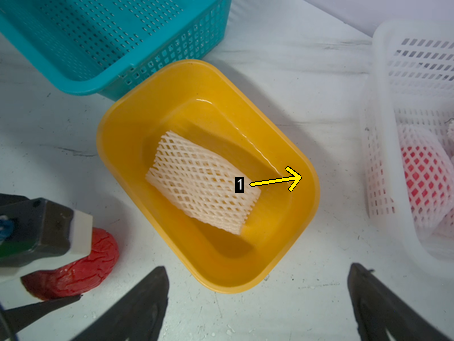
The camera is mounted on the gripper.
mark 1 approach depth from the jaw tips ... 15 centimeters
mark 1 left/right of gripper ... Right
